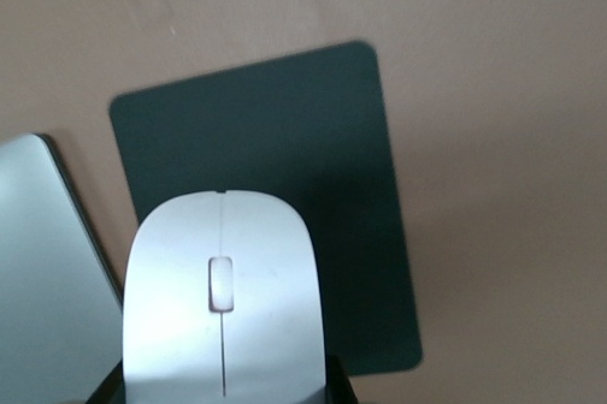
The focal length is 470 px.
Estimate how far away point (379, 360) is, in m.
0.300
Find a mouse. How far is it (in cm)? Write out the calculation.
Pixel: (225, 372)
Edge pixels: (124, 339), (322, 335)
Size in pixels = √((322 − 124)² + (339 − 335)²) = 198 px
Actual size ≈ 6.1 cm
Distance = focal length × actual size / size in pixels = 470 × 6.1 / 198 = 14.5 cm
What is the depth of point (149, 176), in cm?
29.1
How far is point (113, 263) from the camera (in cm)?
30.8
